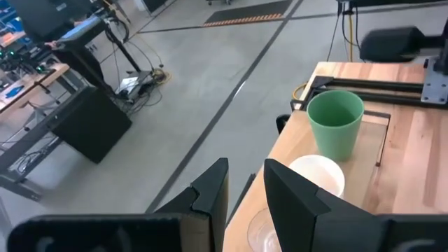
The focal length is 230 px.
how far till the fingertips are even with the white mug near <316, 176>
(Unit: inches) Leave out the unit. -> 9.1
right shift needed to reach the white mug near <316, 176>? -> Yes.
